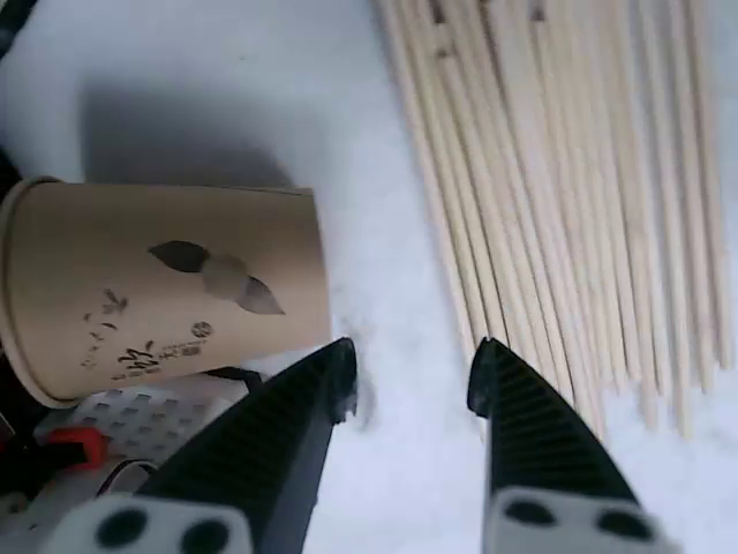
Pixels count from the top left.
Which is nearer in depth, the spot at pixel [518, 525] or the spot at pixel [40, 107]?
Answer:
The spot at pixel [518, 525]
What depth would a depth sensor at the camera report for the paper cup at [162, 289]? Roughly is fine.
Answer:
14 cm
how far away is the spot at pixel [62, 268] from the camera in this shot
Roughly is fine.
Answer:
13 cm
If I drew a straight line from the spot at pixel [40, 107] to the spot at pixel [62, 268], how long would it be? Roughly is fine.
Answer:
8 cm
